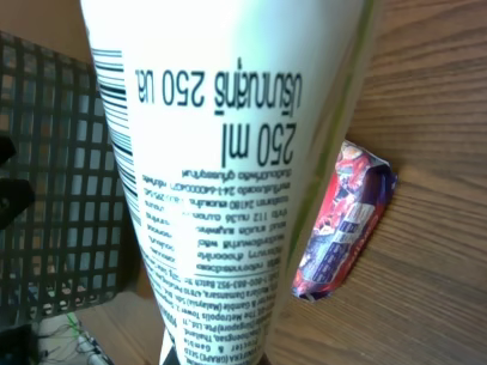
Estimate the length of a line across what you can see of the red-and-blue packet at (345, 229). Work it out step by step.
Physical span ≈ 12.5 cm
Endpoints: (321, 297), (372, 154)
Apparent span = √((372 - 321)² + (297 - 154)²) = 152 px
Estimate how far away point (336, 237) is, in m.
0.29
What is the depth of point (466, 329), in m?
0.27
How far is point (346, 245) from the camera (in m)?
0.30
